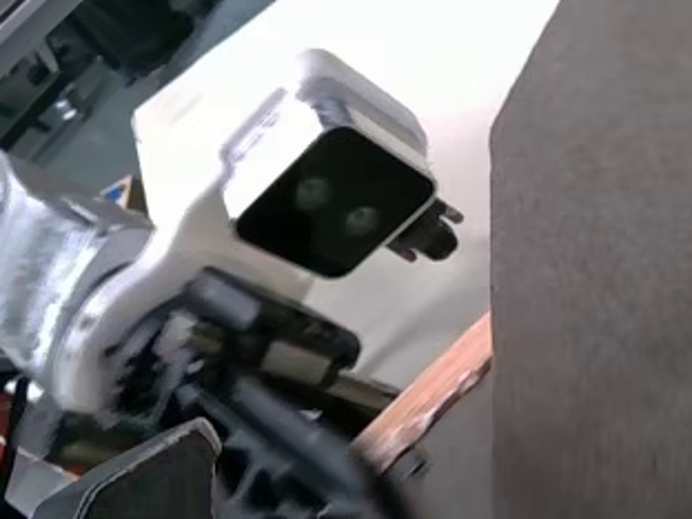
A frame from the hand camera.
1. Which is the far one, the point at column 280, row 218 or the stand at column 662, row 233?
The point at column 280, row 218.
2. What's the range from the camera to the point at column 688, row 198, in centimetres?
9.7 centimetres.
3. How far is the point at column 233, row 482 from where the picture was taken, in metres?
0.176 metres.
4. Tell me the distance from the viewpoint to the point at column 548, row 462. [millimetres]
113 millimetres.
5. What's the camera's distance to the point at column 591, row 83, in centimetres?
11.0 centimetres.
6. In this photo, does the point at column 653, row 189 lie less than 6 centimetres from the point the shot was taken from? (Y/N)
N.
